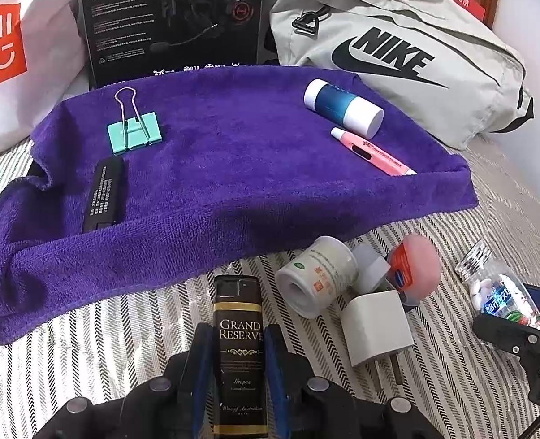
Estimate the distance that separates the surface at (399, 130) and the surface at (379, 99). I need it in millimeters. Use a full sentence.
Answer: The direct distance between the surface at (399, 130) and the surface at (379, 99) works out to 48 millimetres.
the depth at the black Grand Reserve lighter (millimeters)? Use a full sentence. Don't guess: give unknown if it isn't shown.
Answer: Seen from the camera, the black Grand Reserve lighter lies at a depth of 104 millimetres.
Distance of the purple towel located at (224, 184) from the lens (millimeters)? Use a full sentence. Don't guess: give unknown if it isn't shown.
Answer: Judging by eye, the purple towel located at (224, 184) is 180 millimetres from the camera.
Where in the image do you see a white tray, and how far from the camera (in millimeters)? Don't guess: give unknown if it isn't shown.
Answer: unknown
